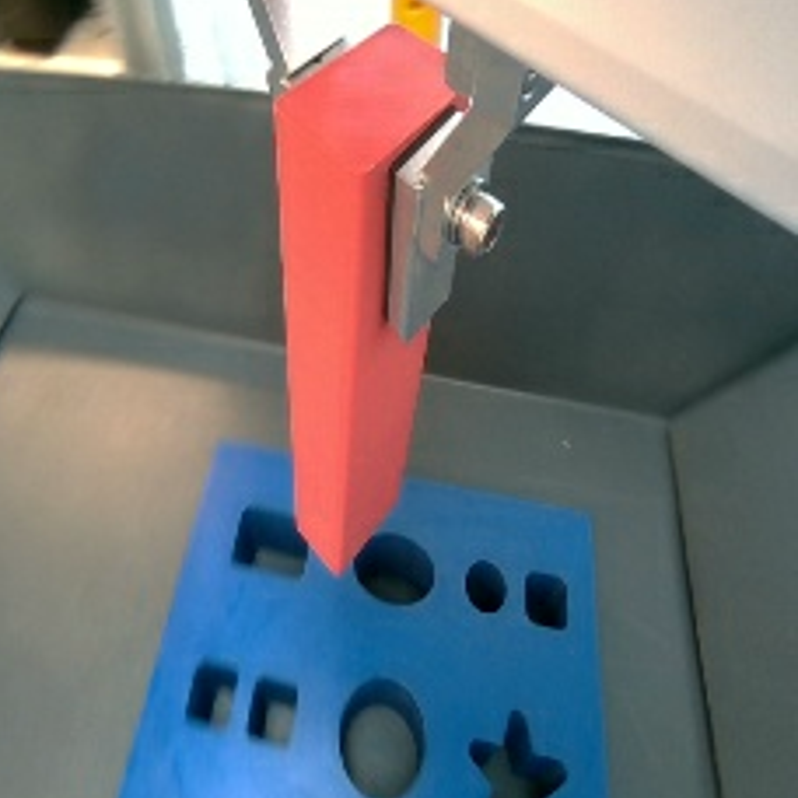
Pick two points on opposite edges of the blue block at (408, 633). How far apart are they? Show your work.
Real size ≈ 22.9 cm
Opposite edges: (166, 633), (596, 633)
Size in pixels = 596 - 166 = 430 px
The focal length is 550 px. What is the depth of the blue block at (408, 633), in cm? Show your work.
Distance = focal length · real size / size in pixels = 550 · 22.9 / 430 = 29.3 cm
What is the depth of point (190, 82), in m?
0.36
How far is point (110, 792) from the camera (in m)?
0.30
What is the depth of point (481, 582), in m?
0.32
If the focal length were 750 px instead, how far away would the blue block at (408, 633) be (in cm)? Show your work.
Distance = focal length · real size / size in pixels = 750 · 22.9 / 430 = 39.9 cm
